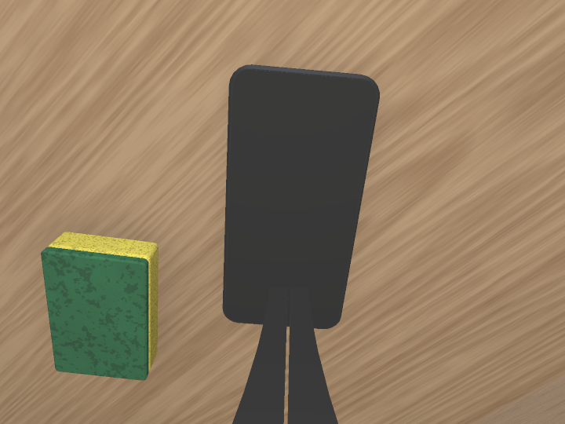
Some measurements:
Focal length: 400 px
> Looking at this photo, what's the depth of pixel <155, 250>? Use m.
Maybe 0.237 m.
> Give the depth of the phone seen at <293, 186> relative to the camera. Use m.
It's 0.219 m away.
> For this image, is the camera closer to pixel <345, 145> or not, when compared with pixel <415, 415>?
yes
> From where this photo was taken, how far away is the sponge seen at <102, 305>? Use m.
The depth is 0.231 m.
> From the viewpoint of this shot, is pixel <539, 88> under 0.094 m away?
no
